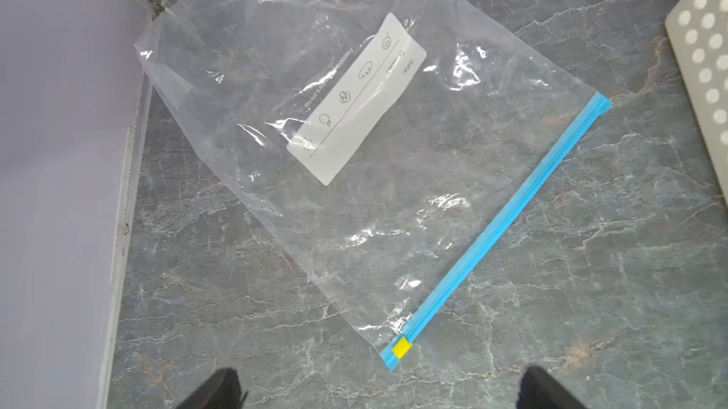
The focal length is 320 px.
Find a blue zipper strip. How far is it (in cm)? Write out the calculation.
Pixel: (598, 106)
Edges: (385, 364), (605, 97)
Span in pixels = √((605 − 385)² + (364 − 97)²) = 346 px
Physical span ≈ 26.8 cm
Depth = focal length × physical span ÷ span in pixels = 320 × 26.8 ÷ 346 = 24.8 cm
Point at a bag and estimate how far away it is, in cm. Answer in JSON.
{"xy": [366, 108], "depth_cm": 29.6}
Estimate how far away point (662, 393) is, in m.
0.218
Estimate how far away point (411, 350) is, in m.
0.256
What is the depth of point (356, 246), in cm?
27.8
